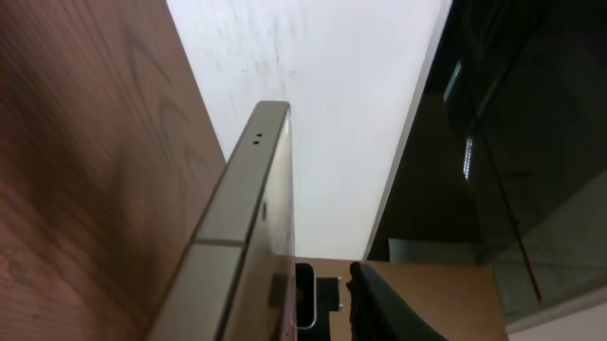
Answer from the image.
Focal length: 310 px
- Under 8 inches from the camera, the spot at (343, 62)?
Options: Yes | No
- No
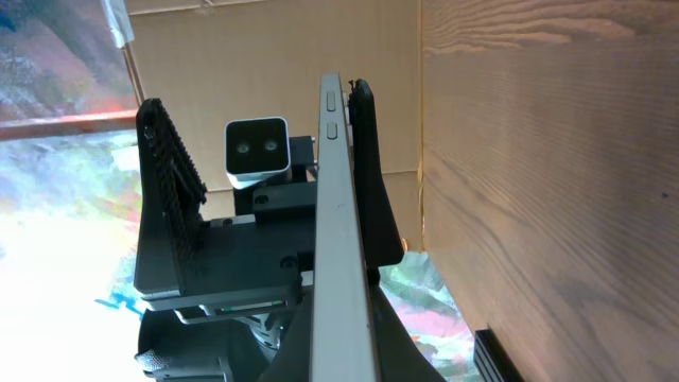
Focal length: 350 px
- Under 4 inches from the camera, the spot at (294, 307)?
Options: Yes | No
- No
